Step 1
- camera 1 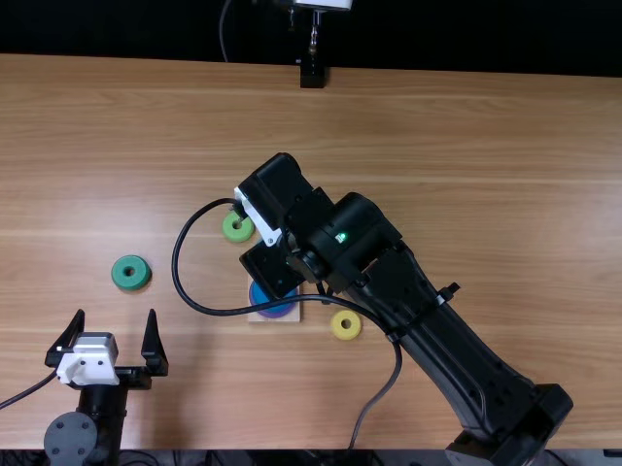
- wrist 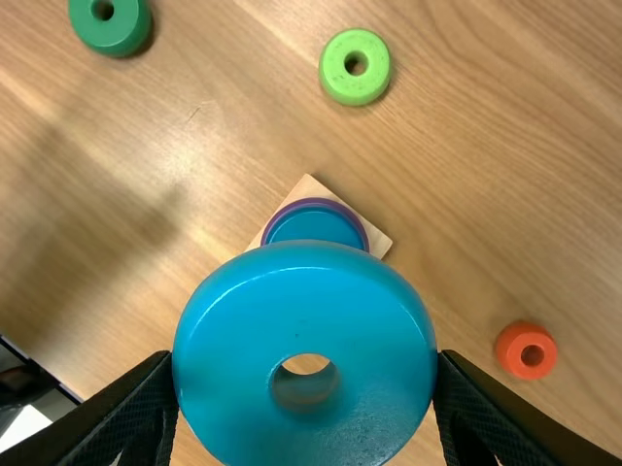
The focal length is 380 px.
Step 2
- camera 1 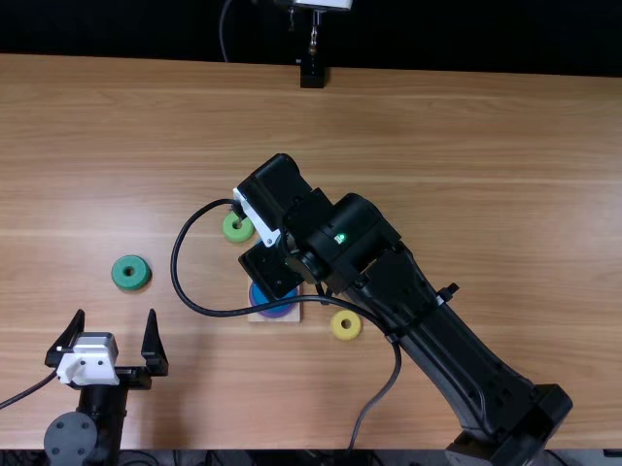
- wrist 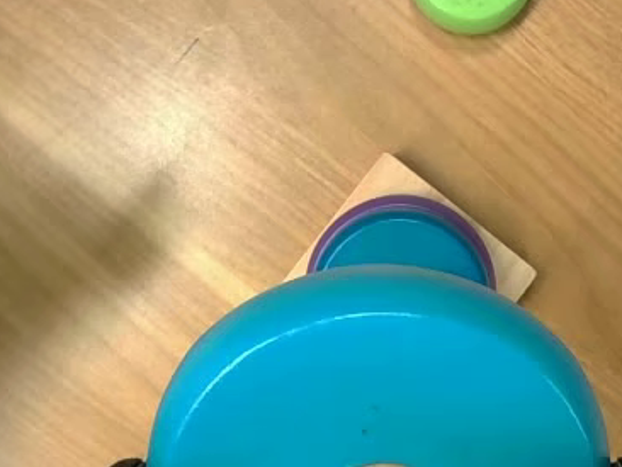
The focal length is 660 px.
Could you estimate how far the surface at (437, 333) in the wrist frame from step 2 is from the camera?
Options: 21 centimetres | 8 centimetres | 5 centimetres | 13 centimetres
8 centimetres
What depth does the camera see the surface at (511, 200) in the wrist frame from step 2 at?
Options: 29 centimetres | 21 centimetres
29 centimetres
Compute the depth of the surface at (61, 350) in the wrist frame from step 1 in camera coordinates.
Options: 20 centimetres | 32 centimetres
32 centimetres
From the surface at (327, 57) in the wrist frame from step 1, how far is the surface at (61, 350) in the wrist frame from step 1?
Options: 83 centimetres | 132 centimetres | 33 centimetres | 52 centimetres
33 centimetres
